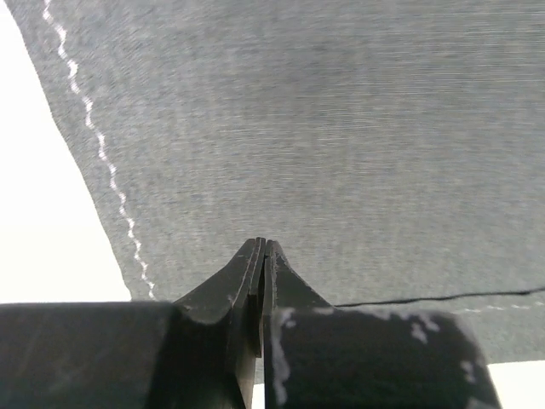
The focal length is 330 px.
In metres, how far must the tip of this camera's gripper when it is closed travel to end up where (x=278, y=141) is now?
0.086

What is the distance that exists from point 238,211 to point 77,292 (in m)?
0.165

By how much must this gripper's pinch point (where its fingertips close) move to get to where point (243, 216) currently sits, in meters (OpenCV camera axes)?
(-0.019, -0.010, 0.096)

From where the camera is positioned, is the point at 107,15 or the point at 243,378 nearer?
the point at 243,378

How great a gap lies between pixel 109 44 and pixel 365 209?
0.628 ft

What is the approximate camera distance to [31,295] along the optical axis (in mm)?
284

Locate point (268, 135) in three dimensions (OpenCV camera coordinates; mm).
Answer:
(-5, -46, 210)

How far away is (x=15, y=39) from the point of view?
0.176 m

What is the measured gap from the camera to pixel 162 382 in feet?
0.104

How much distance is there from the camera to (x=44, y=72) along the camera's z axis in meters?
0.185

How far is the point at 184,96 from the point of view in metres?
0.195

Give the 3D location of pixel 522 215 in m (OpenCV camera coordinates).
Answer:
(0.187, 0.006, 0.250)

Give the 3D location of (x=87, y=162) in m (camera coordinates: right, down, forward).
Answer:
(-0.124, -0.030, 0.217)

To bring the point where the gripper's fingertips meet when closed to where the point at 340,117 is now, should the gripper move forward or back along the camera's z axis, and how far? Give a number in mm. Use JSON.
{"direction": "forward", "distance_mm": 55}

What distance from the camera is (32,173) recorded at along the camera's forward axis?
8.66 inches

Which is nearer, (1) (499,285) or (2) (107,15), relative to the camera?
(2) (107,15)

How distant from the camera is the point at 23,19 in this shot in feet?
0.560

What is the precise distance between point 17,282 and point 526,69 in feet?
1.303

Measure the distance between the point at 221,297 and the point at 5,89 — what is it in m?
0.201

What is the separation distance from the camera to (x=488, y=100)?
201mm

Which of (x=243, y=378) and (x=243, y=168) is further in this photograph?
(x=243, y=168)

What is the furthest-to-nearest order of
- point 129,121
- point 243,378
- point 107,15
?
point 129,121 > point 107,15 > point 243,378

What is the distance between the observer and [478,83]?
0.194m

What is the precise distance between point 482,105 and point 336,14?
10.6 centimetres

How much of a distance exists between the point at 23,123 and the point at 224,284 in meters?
0.193

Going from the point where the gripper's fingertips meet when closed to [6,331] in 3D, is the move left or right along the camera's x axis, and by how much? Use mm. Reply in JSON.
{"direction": "left", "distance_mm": 22}

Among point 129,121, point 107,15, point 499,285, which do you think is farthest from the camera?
point 499,285
